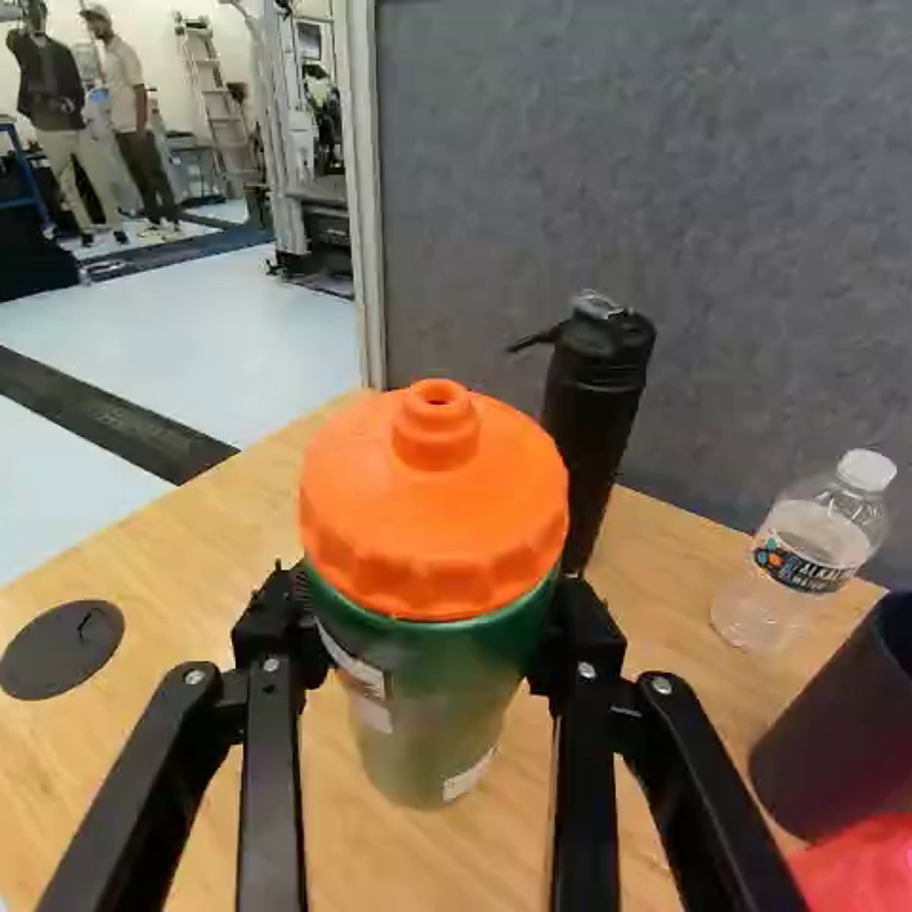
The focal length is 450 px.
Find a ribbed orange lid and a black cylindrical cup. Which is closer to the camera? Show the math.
Ribbed orange lid: at (434, 485), depth: about 9.6 cm
Black cylindrical cup: at (907, 722), depth: about 20.3 cm
Depths: 9.6 < 20.3
Answer: ribbed orange lid
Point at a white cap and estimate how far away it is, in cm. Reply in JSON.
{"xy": [869, 470], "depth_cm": 28.0}
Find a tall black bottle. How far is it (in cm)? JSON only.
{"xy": [603, 342], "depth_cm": 31.3}
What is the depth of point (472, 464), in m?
0.100
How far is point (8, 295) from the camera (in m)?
3.041
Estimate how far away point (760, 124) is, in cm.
35.1
